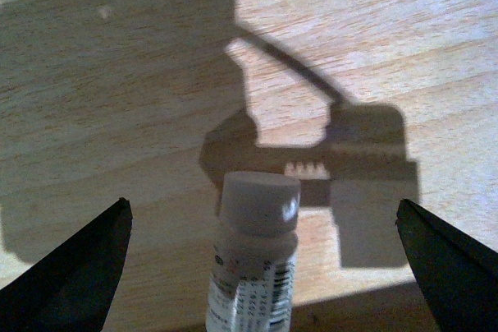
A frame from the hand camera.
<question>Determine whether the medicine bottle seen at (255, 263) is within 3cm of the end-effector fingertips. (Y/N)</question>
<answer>Y</answer>
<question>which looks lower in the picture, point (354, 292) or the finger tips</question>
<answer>point (354, 292)</answer>
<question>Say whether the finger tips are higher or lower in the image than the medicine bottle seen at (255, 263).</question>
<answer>higher</answer>
